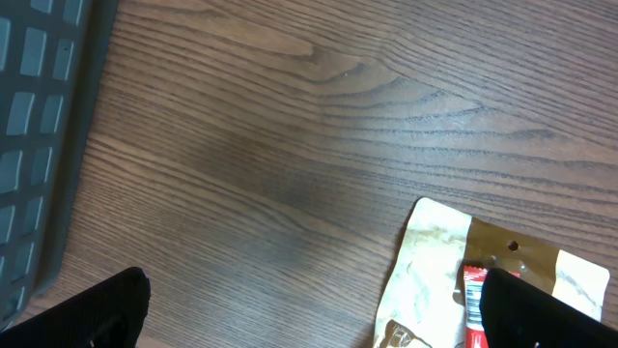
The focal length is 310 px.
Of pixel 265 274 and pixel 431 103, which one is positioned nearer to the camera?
pixel 431 103

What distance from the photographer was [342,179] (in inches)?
9.67

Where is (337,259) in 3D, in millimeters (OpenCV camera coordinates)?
(21, 69, 255)

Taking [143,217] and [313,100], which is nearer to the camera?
[313,100]

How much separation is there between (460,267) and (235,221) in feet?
0.595

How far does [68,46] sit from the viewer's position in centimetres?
23.0

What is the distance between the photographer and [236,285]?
0.873ft

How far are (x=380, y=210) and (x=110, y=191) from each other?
22.6 cm

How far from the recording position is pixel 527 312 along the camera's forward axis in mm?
73

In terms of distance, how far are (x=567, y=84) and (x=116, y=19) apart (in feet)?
1.124

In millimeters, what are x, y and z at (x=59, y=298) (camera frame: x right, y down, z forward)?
(-231, 113, 284)

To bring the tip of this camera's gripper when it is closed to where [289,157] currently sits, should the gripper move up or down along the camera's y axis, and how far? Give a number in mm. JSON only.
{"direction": "up", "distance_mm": 48}

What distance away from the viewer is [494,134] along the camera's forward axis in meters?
0.231

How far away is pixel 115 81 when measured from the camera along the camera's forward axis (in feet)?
0.823

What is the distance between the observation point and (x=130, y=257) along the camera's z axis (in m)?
0.271

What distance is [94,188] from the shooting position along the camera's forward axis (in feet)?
0.870

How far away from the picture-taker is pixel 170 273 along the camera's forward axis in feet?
0.886

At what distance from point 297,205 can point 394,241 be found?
82 millimetres

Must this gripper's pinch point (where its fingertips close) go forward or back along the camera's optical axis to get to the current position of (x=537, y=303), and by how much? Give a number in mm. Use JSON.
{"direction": "back", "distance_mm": 25}

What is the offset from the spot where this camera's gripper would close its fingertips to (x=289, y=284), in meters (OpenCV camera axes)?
(-0.017, 0.058, 0.166)

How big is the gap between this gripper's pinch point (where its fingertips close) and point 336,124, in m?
0.163

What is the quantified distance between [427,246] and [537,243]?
0.082 meters

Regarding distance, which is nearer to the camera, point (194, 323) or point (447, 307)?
point (447, 307)

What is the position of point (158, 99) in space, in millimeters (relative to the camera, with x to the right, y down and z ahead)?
(-122, -61, 250)
